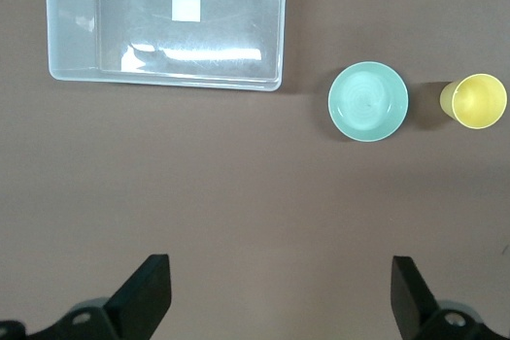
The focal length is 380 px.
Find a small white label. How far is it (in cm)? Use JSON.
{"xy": [186, 8], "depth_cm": 59.1}
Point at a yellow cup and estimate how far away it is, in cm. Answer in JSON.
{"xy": [472, 100], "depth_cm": 59.5}
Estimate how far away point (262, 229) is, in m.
0.64
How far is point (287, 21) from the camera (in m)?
0.59
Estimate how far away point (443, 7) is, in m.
0.58
